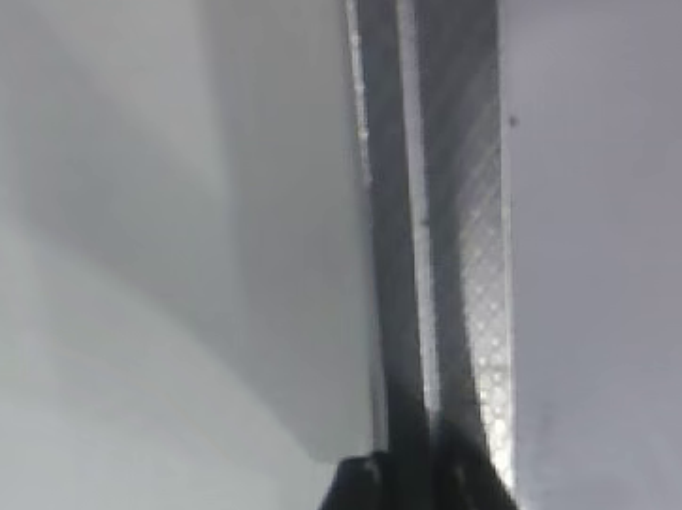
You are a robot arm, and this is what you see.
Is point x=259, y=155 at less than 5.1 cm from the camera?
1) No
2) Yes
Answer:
1
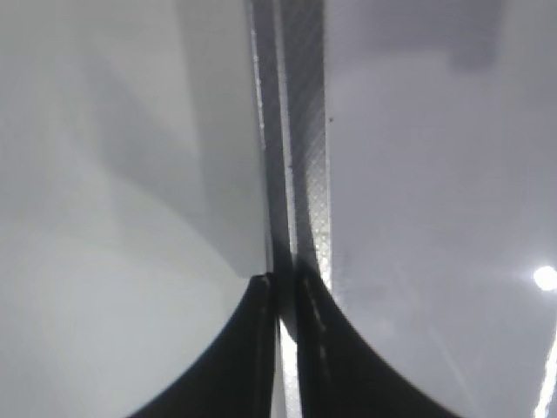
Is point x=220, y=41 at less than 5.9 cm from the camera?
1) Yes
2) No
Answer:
2
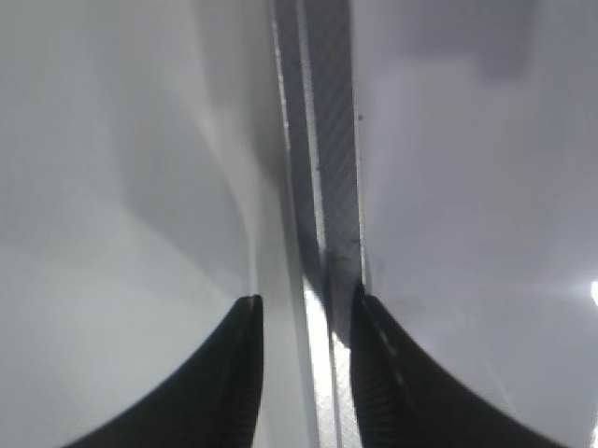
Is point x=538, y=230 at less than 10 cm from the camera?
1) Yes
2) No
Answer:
2
